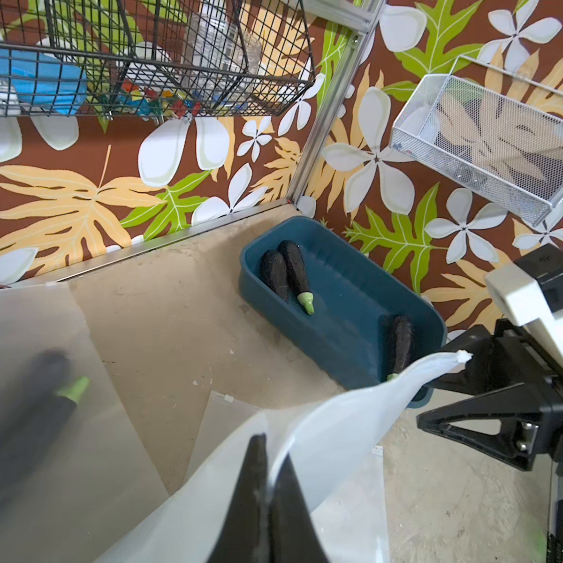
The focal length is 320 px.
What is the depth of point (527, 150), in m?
0.538
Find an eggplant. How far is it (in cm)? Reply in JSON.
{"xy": [289, 249], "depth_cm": 62.1}
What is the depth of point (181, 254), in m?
0.572
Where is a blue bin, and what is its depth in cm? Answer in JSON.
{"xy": [358, 294], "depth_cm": 65.0}
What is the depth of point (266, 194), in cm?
80.8
